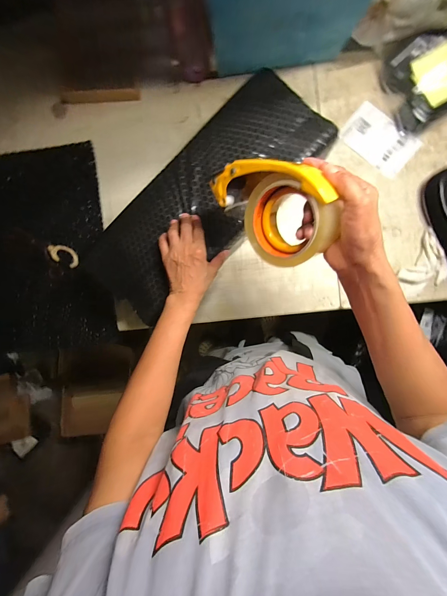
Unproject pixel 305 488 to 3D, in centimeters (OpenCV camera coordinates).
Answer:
(5.6, 13.1, 17.8)

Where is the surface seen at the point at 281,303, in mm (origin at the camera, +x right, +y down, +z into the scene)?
(127, 11, 562)

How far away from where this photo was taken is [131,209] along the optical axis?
45.8 centimetres

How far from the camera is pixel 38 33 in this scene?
26.92 inches

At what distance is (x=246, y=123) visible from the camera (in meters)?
0.442

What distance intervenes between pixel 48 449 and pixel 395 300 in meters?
1.477

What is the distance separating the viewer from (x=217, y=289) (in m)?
0.567

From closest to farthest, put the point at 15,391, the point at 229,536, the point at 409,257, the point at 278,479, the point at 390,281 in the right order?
the point at 229,536, the point at 278,479, the point at 390,281, the point at 409,257, the point at 15,391

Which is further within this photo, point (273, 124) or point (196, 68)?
point (196, 68)

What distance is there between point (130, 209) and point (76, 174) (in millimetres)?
269

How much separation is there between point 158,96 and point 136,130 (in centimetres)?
9.3

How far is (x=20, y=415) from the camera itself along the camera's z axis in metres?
1.105

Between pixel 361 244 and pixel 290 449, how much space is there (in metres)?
0.198

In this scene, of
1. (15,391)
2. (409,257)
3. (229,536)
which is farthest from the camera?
(15,391)

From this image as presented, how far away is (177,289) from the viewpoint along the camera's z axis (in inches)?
16.05

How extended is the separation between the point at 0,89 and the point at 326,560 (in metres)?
1.078

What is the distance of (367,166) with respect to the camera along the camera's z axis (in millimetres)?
547

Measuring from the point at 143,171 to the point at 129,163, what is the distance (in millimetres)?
39

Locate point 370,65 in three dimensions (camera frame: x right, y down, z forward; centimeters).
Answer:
(31.8, -50.3, 55.7)

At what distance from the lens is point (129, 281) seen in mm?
453

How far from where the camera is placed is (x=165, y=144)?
60.3cm

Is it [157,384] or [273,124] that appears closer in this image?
[157,384]

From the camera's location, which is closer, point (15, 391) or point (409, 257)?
point (409, 257)
